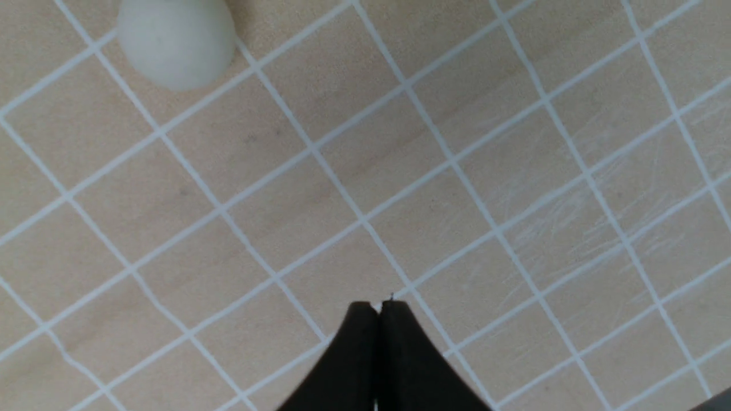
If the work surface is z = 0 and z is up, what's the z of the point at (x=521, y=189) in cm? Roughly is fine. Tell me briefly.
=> Its height is 0 centimetres.
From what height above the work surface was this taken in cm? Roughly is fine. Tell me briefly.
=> It's 22 centimetres up.
